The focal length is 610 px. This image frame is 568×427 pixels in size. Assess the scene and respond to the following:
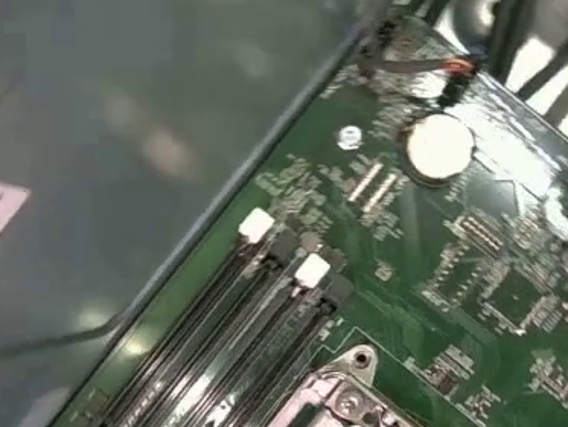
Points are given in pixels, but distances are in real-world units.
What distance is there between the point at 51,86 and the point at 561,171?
162 mm

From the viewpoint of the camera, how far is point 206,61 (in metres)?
0.114

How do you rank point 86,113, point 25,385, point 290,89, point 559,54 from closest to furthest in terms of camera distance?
point 86,113 < point 25,385 < point 290,89 < point 559,54

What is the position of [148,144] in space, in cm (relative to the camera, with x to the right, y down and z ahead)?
(-2.5, -1.3, 11.8)

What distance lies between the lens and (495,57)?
20.3cm

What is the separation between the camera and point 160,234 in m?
0.164

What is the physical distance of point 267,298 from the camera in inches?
7.42

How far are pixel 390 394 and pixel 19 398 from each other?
0.106 metres

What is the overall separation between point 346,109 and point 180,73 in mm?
96

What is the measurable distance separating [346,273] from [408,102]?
58 millimetres

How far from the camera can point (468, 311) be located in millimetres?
187

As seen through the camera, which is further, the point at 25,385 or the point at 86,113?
the point at 25,385

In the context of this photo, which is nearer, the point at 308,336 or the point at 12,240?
the point at 12,240

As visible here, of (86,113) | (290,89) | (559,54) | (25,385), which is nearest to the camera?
(86,113)

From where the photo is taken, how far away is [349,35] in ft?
0.624

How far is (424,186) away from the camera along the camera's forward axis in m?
0.192

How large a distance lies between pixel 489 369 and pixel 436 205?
56 millimetres

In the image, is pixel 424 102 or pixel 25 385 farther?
pixel 424 102

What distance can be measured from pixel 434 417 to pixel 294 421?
45 millimetres

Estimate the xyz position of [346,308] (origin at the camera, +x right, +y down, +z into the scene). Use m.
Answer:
(0.020, 0.030, 0.190)

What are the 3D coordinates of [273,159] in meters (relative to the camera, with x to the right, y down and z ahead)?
(-0.003, -0.017, 0.196)

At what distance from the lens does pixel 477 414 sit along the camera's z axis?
0.601 ft

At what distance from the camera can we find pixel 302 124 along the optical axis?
197 mm
